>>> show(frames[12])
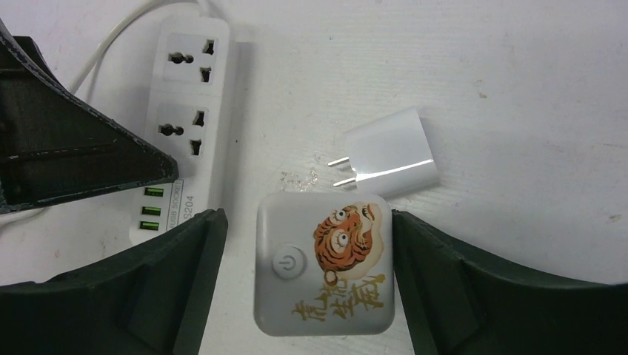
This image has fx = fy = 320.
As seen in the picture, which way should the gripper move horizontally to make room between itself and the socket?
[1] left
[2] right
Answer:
[2]
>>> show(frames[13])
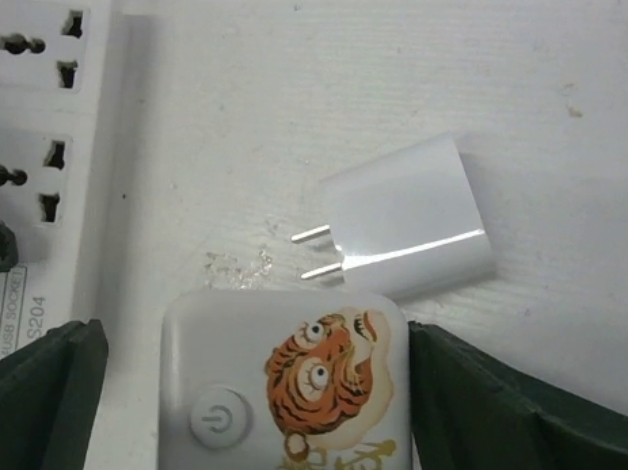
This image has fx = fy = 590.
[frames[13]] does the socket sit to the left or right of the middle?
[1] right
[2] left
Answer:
[2]
